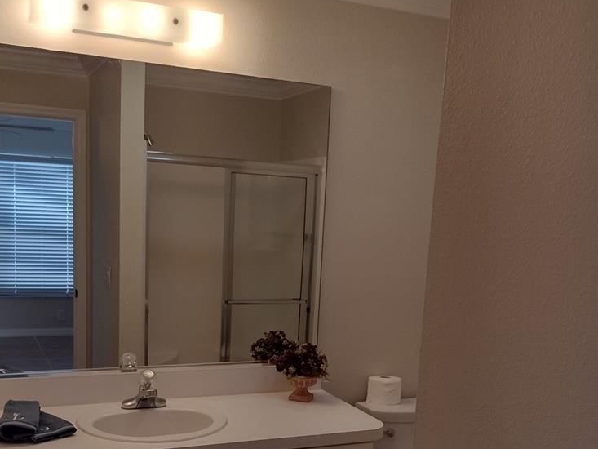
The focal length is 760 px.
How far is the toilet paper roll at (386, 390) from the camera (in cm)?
298.1
